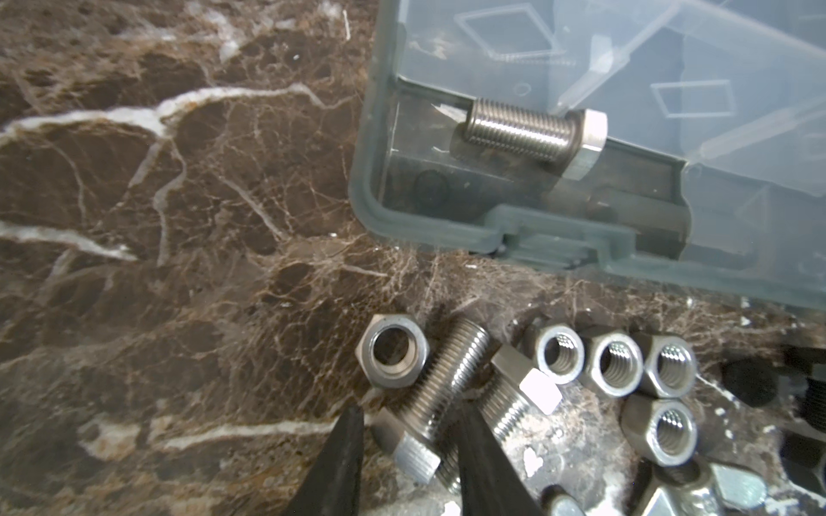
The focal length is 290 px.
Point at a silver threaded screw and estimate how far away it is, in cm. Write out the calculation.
Location: (440, 385)
Edges: (427, 367), (464, 389)
Span in pixels = sqrt((464 - 427)**2 + (389 - 367)**2) = 43 px
True span ~ 1.5 cm
Depth = focal length * true span / span in pixels = 290 * 1.5 / 43 = 10.1 cm
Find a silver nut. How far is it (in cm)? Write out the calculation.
Location: (388, 377)
Edges: (362, 335), (422, 367)
Span in pixels = sqrt((422 - 362)**2 + (367 - 335)**2) = 68 px
True span ~ 2.4 cm
Depth = focal length * true span / span in pixels = 290 * 2.4 / 68 = 10.2 cm
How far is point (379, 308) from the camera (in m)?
0.114
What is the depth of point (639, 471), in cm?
12.7
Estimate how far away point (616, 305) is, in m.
0.132
